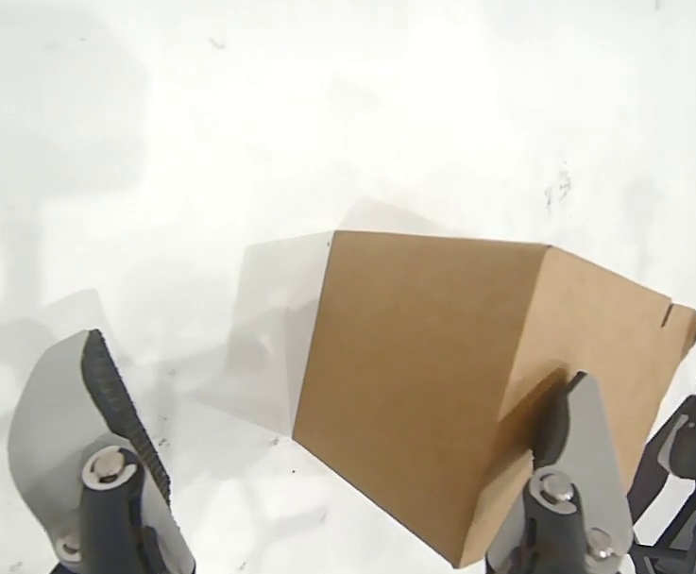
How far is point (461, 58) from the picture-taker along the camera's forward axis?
0.189m

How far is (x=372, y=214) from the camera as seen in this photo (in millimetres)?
174

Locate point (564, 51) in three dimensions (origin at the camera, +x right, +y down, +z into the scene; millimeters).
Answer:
(102, -111, 230)

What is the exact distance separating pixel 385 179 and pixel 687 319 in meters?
0.124

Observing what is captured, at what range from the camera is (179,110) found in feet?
0.416

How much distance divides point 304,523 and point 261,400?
6.4 centimetres

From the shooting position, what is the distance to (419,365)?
0.122 metres

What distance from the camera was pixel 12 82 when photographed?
0.339ft

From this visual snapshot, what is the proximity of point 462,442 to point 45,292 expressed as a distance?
0.367 feet

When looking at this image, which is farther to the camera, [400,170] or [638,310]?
[400,170]

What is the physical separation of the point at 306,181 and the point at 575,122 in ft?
0.548

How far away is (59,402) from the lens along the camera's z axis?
0.276 feet

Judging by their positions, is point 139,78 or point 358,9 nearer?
point 139,78

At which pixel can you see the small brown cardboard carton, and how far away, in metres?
[419,359], 0.122 metres

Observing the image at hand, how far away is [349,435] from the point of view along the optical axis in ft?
0.460

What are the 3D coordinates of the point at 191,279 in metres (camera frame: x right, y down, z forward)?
(-0.047, -0.002, 0.135)

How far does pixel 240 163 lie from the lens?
14.0 centimetres

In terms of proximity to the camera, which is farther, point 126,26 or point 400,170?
point 400,170
